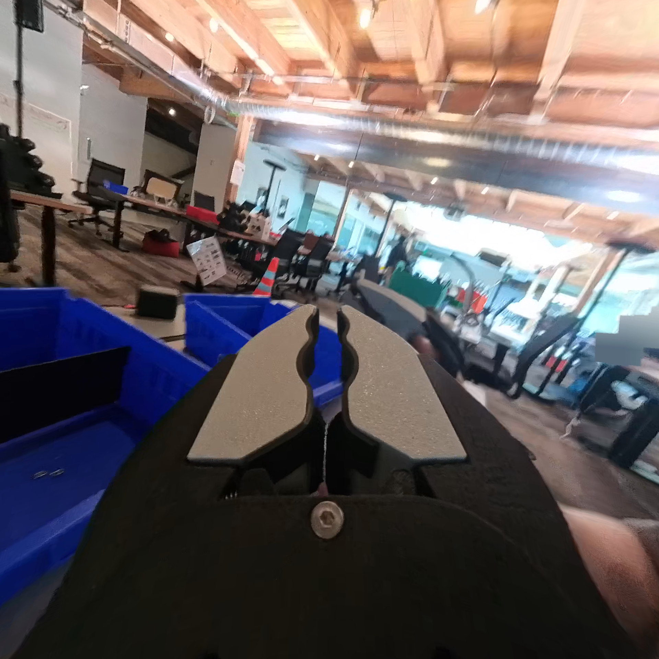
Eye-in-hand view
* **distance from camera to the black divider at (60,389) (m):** 0.3
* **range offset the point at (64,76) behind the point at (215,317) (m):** 4.1
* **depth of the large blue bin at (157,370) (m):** 0.3
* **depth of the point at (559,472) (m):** 1.9
